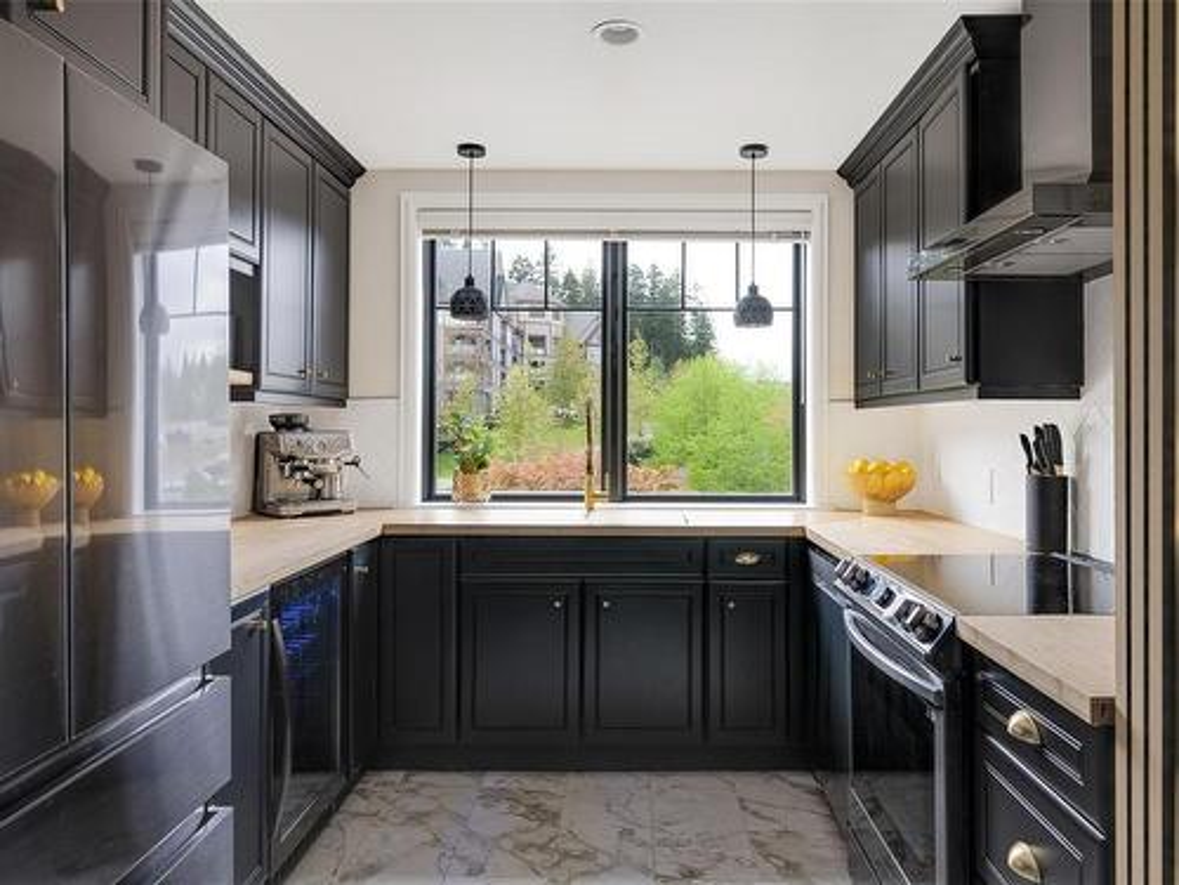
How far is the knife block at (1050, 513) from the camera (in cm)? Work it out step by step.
Edge pixels: (1048, 474), (1046, 554)
True size ≈ 23.3 cm
Apparent size = √((1048 − 1046)² + (554 − 474)²) = 80 px
Focal length ≈ 840 px
Distance = focal length × true size / apparent size = 840 × 23.3 / 80 = 244.7 cm
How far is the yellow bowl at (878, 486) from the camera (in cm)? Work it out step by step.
Edge pixels: (848, 478), (917, 478)
True size ≈ 28.7 cm
Apparent size = 917 − 848 = 69 px
Distance = focal length × true size / apparent size = 840 × 28.7 / 69 = 349.4 cm
